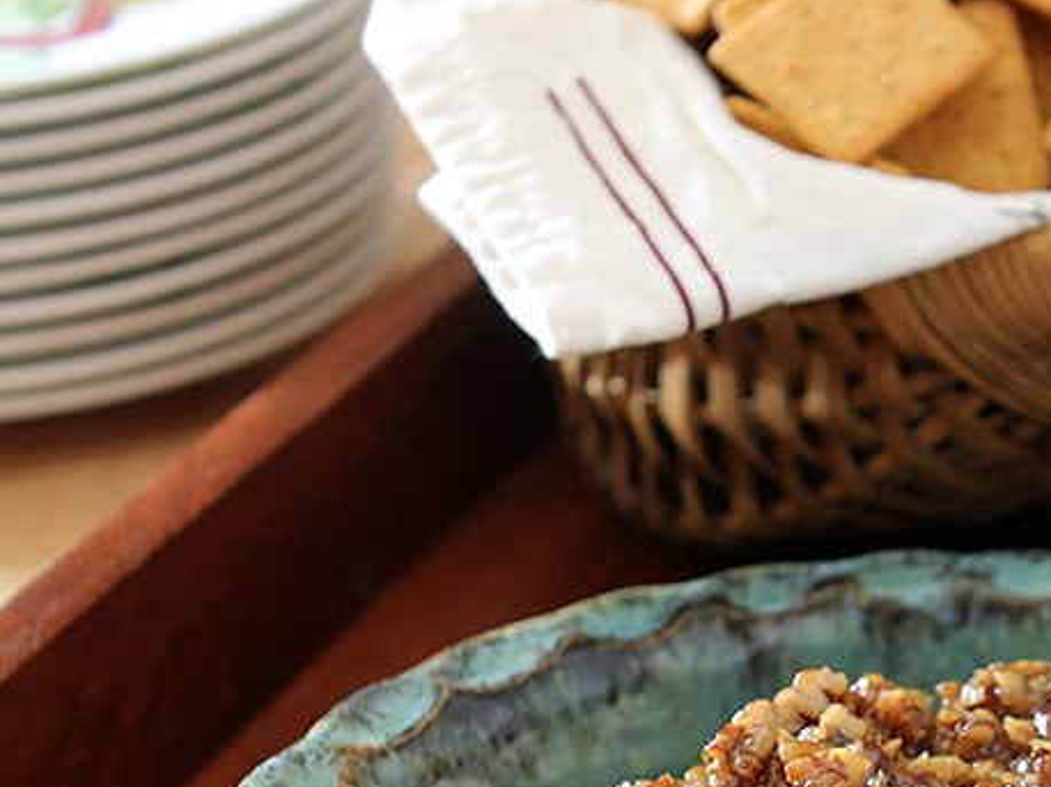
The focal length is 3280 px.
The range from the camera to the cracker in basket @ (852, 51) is 64.4 centimeters.
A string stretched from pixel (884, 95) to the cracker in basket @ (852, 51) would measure 1.1 centimeters.
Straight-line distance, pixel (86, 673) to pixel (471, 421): 15.1 centimeters.
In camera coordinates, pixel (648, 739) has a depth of 63.0 centimeters.
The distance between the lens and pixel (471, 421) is 76.0 centimeters.
